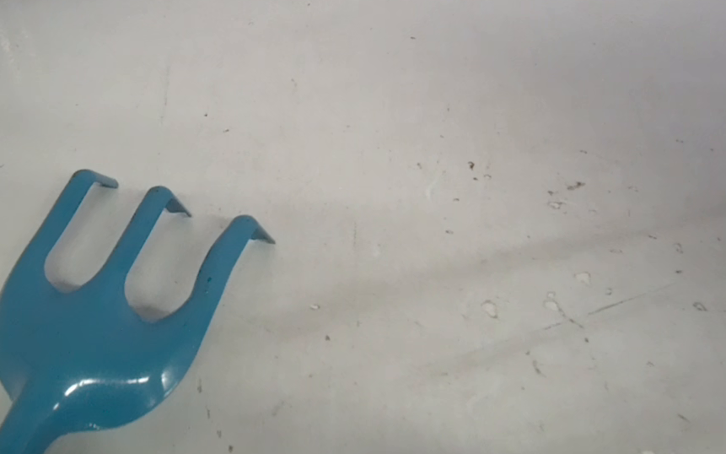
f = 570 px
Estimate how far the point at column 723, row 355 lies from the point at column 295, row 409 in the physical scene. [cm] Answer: 12.3
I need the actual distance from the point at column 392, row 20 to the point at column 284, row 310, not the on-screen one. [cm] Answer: 17.2
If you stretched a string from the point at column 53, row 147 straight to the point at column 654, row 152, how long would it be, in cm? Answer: 23.6
